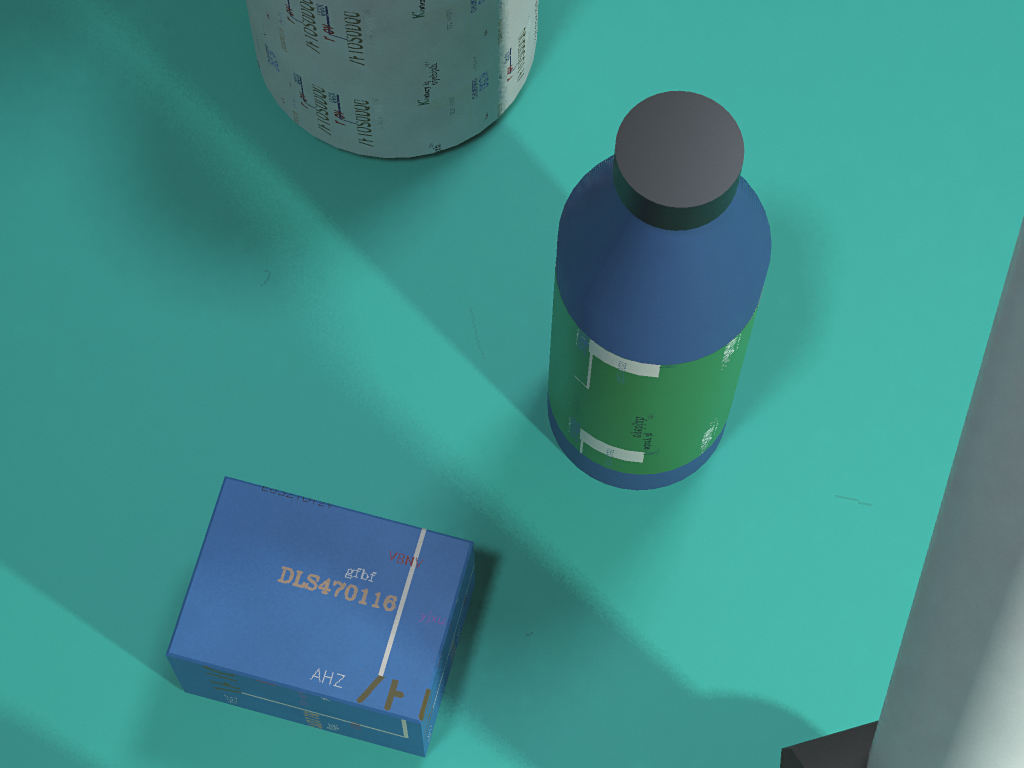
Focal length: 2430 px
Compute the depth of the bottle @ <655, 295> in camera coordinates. 592 millimeters
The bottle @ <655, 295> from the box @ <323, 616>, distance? 136 millimeters
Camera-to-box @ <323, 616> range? 656 millimeters
